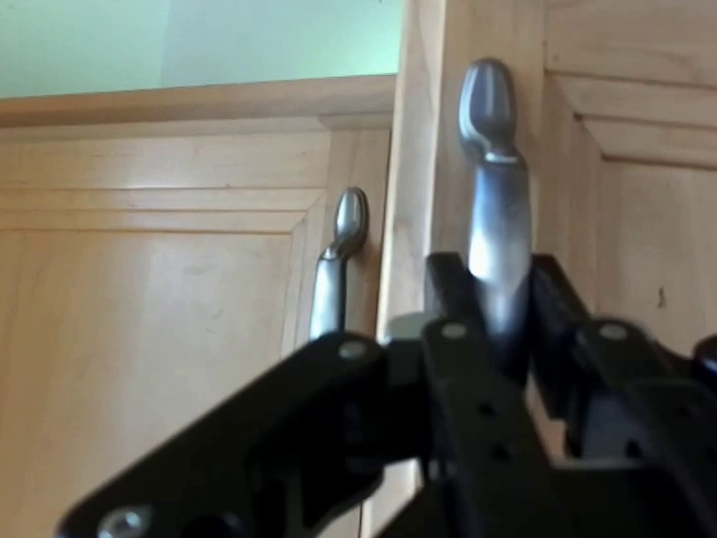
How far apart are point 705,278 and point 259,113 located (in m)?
0.23

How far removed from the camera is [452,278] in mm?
152

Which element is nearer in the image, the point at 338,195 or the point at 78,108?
the point at 338,195

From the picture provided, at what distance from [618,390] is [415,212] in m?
0.08

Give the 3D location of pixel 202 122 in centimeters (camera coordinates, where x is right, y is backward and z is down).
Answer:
(-7.8, -35.5, -7.3)

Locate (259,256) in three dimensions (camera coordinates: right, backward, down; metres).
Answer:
(-0.046, -0.338, -0.006)

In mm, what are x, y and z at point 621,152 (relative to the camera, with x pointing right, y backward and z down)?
(71, -191, -31)

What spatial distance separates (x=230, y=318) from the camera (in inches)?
13.35

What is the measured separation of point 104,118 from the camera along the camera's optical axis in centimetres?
39.0

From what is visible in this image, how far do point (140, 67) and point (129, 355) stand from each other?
48.5cm

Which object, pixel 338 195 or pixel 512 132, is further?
pixel 338 195

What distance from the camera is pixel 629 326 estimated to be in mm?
129

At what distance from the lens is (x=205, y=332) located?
342 millimetres

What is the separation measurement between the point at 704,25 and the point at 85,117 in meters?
0.32

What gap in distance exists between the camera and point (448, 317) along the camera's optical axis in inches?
5.23

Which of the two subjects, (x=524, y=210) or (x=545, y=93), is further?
(x=545, y=93)

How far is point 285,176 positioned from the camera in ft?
1.08

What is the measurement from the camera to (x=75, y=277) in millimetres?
369

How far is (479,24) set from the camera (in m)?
0.19

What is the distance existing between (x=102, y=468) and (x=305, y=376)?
0.878ft

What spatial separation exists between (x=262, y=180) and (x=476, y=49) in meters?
0.17

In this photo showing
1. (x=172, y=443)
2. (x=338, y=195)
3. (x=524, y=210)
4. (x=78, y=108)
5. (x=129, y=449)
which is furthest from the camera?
(x=78, y=108)

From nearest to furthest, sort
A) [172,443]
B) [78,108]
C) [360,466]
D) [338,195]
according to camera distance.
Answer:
[172,443] → [360,466] → [338,195] → [78,108]
